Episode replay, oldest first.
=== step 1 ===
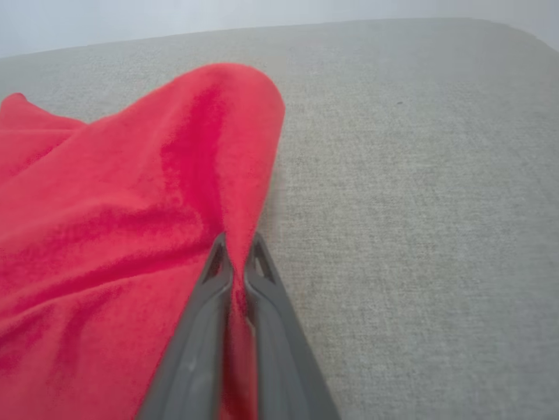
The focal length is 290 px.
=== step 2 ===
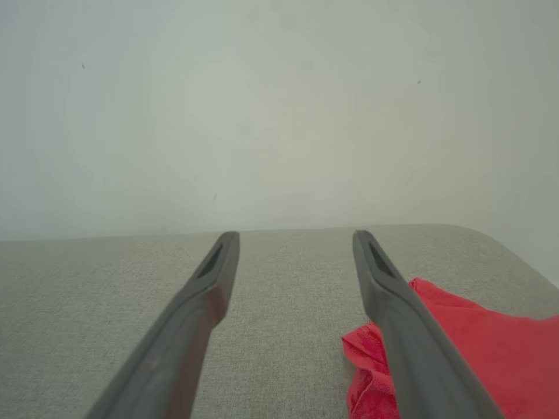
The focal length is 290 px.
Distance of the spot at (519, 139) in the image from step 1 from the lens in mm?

183 mm.

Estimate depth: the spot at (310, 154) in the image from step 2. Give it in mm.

518 mm.

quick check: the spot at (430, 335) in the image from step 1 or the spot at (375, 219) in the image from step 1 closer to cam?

The spot at (430, 335) in the image from step 1.

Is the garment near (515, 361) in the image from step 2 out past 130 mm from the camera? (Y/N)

Y.

